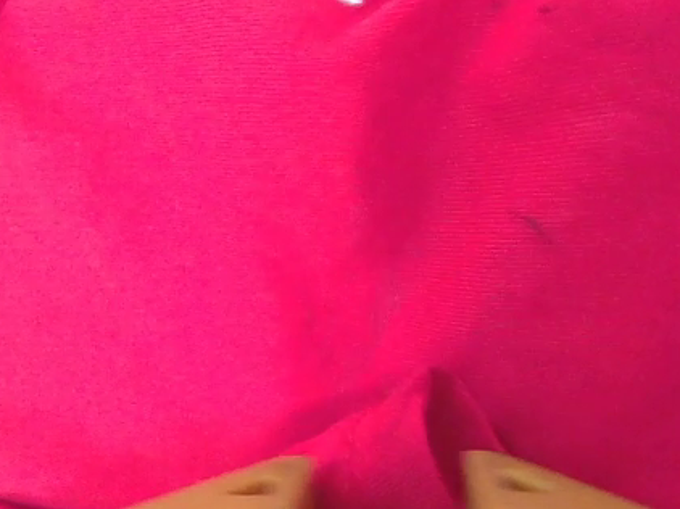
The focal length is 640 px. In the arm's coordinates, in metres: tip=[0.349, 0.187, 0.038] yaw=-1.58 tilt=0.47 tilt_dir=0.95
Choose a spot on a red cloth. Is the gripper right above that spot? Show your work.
Red cloth: pixel (195, 194)
Going straight down, the gripper lands at: (389, 482)
Error right in the image ≈ -0.042 m
Error up in the image ≈ 0.040 m
Image right, in the arm's axes = (cos(yaw), sin(yaw)) = (cos(-1.58), sin(-1.58)) = (-0.009, -1.000)
Image up, in the arm's axes = (-sin(yaw), cos(yaw)) = (1.000, -0.009)
Move = error right · image right + error up · image up = -0.042 · (-0.009, -1.000) + 0.040 · (1.000, -0.009) = (0.040, 0.042) m
Goal = tip + move = (0.349, 0.187) + (0.040, 0.042) = (0.389, 0.229) m
Length of the move = √(0.040² + 0.042²) = 0.058 m
Lined up (within 0.02 m)? 0.058 ≥ 0.02, so no
